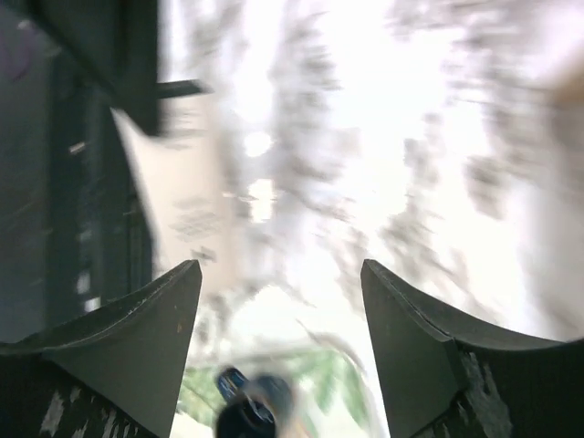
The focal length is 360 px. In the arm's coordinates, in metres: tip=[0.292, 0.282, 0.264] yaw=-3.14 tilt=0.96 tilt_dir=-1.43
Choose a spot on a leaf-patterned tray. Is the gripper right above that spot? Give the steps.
Leaf-patterned tray: pixel (333, 410)
Going straight down, the gripper lands at: (332, 255)
Offset right in the image ≈ 0.000 m
Offset up in the image ≈ -0.167 m
Image right, in the arm's axes = (cos(yaw), sin(yaw)) = (cos(-3.14), sin(-3.14)) = (-1.000, -0.002)
Image up, in the arm's axes = (-sin(yaw), cos(yaw)) = (0.002, -1.000)
Move = offset right * image right + offset up * image up = 0.000 * (-1.000, -0.002) + (-0.167) * (0.002, -1.000) = (0.000, 0.167) m
Goal = tip + move = (0.292, 0.282) + (0.000, 0.167) = (0.292, 0.449) m
Distance to move = sqrt(0.000^2 + 0.167^2) = 0.167 m
Lined up (within 0.02 m)? 0.167 >= 0.02, so no
